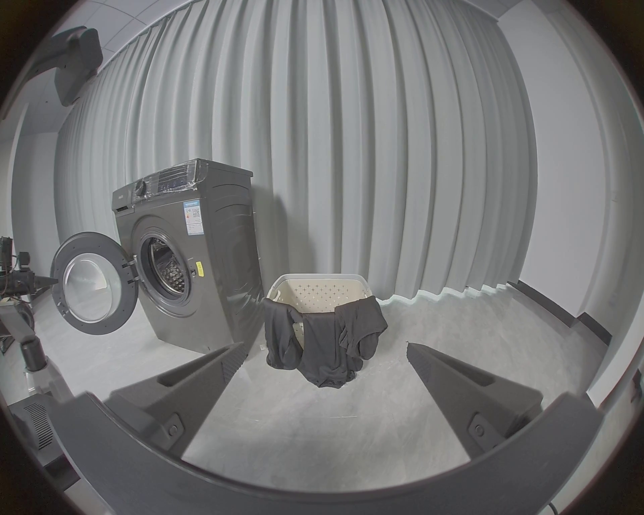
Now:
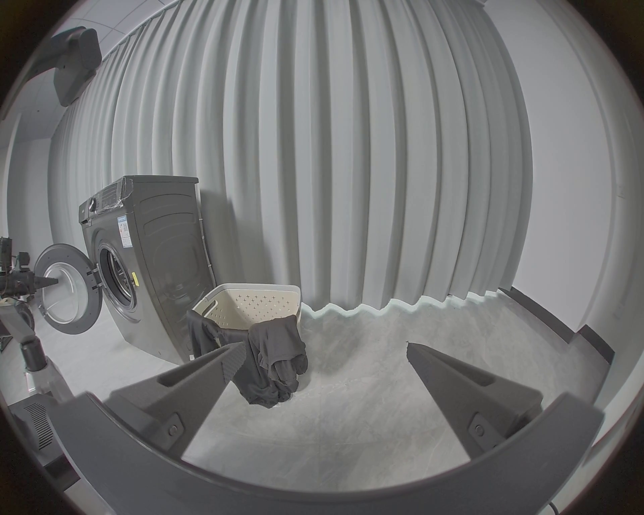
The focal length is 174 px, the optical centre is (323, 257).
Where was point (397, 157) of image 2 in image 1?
[431, 165]
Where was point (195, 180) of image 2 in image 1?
[250, 174]
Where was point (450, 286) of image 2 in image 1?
[468, 278]
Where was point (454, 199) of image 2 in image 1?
[474, 203]
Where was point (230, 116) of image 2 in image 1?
[281, 116]
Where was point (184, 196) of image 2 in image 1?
[243, 188]
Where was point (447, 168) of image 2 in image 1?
[469, 176]
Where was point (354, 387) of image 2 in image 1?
[407, 362]
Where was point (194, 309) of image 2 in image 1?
[269, 297]
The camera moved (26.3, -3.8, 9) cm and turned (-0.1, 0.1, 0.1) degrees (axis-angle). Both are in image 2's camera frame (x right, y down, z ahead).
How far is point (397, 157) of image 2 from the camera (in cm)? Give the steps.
Match in image 1: (431, 165)
Lens distortion: too large to triangulate
Depth by eye: about 77.5 cm
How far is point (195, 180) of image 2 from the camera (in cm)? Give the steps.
Match in image 1: (250, 174)
Lens distortion: too large to triangulate
Depth by eye: about 70.5 cm
